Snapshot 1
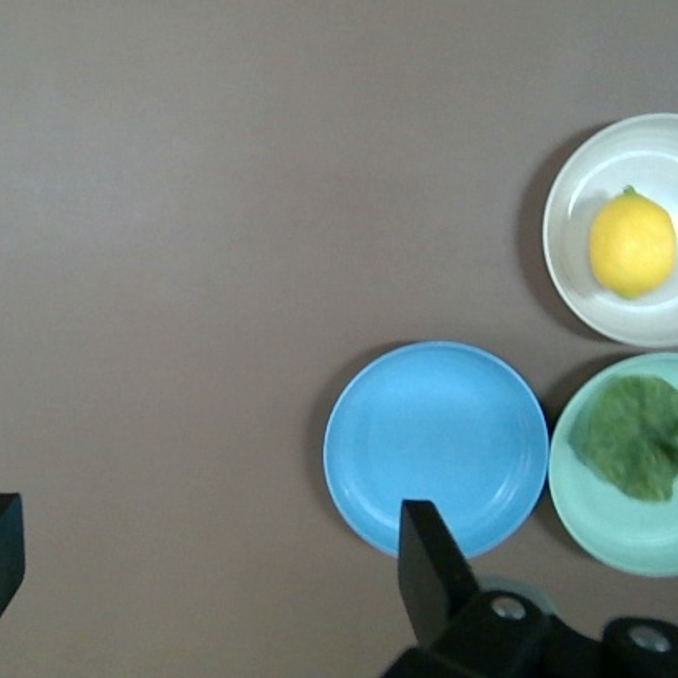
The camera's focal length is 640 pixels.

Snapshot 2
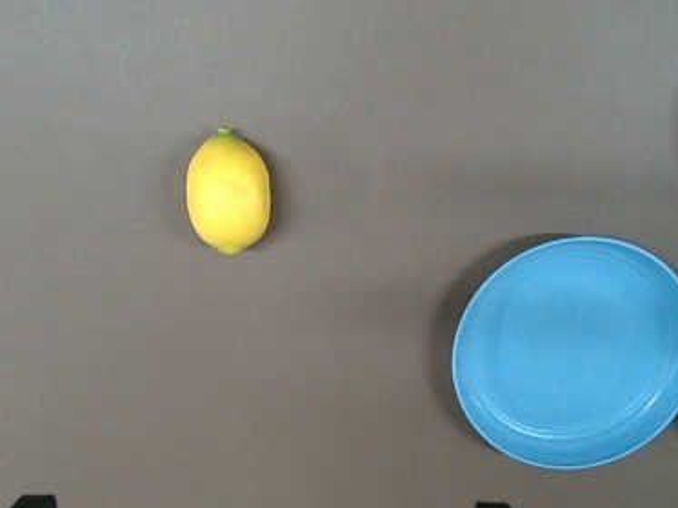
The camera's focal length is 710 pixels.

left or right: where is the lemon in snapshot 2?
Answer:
left
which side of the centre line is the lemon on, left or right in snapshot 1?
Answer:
right
